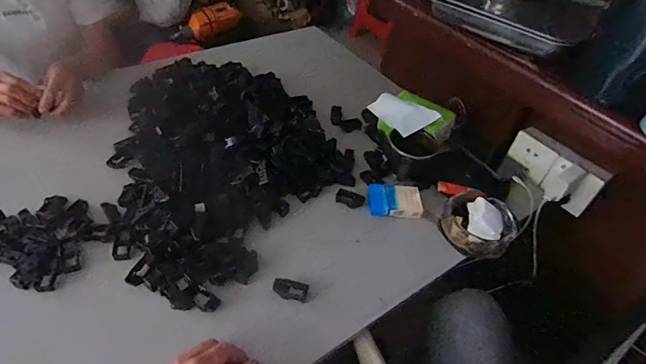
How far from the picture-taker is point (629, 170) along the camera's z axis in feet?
2.18

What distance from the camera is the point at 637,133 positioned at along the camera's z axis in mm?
598

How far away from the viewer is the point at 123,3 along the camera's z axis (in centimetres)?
158.9

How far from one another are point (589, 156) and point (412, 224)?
0.34m

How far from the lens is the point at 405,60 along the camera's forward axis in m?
0.94

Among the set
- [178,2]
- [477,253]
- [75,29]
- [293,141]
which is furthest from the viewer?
[178,2]

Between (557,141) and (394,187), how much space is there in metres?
0.32

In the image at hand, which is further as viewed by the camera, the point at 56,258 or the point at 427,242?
the point at 427,242

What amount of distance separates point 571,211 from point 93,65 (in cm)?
102.7

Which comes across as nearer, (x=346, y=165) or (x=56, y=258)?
(x=56, y=258)

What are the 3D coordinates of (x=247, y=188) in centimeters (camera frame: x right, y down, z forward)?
(-12.6, 1.1, 66.0)

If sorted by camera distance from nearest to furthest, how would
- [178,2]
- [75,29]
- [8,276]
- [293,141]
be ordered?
1. [8,276]
2. [293,141]
3. [75,29]
4. [178,2]

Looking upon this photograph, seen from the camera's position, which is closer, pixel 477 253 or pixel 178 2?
pixel 477 253

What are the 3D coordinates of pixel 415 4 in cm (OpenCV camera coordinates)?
(18.1, -35.3, 81.6)

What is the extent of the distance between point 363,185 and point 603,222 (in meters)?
0.45

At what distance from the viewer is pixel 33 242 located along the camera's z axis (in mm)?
561

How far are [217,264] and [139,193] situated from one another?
0.19 metres

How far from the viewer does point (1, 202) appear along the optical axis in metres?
0.60

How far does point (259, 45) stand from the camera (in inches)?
46.40

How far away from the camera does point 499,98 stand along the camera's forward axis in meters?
0.80

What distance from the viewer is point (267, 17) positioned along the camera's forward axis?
2027 mm

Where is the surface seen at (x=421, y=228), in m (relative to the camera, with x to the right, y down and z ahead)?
(0.164, 0.079, 0.685)

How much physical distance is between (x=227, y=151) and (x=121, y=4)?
4.236 feet
